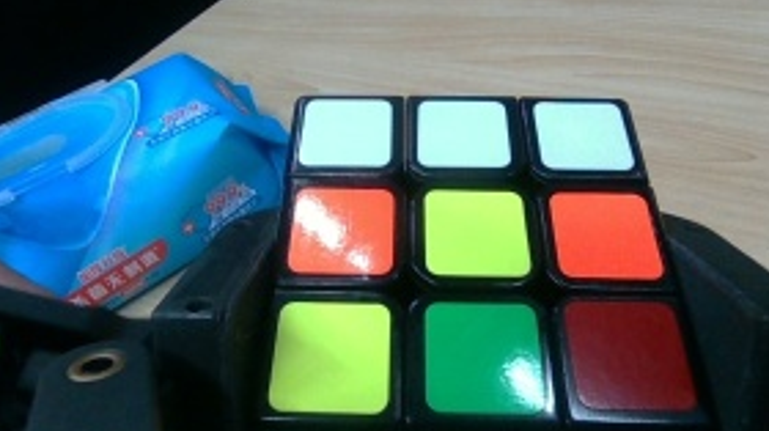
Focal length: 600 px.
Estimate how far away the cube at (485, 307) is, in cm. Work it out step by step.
Physical size ~ 6.0 cm
Edges: (270, 302), (682, 312)
Size in pixels = sqrt((682 - 270)**2 + (312 - 302)**2) = 412 px
Depth = focal length * physical size / size in pixels = 600 * 6.0 / 412 = 8.7 cm
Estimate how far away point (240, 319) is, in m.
0.075
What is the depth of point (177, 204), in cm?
29.8
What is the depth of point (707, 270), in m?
0.081
